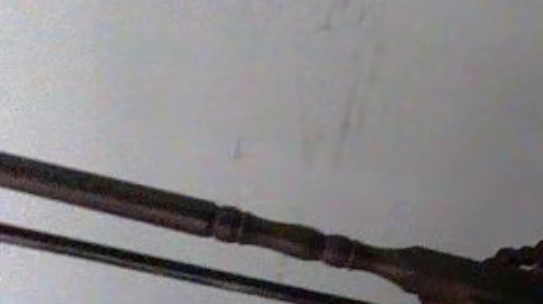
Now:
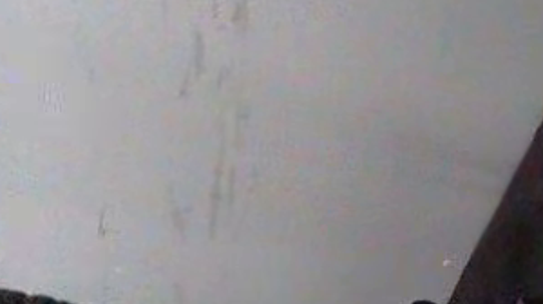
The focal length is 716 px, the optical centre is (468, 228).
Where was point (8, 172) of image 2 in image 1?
[159, 94]
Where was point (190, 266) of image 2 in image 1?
[313, 192]
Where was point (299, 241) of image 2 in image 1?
[417, 174]
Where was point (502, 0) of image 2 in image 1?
out of view
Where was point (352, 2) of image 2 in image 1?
out of view
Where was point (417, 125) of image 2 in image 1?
out of view
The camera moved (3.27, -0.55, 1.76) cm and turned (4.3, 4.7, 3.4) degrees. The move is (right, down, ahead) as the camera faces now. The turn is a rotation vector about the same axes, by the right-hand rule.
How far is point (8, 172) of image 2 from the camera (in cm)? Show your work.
Same point in image 1: (159, 94)
Lens distortion: too large to triangulate
Depth ≈ 37.7 cm
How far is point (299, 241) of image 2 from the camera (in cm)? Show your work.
Same point in image 1: (417, 174)
Lens distortion: small
Without the rotation = (417, 174) rotated by (-4.3, -4.7, -3.4) degrees = (356, 232)
Disparity in x = 356 - 299 = 57 px
Pixels from centre = 356 - 468 = -112 px
Depth = (focal length · move right - pixels from centre · move ahead) / disparity = (716 · 3.27 - (-112) · 1.76) / 57 = (2341.32 - (-197.12)) / 57 = 2538.44 / 57 = 44.5 cm
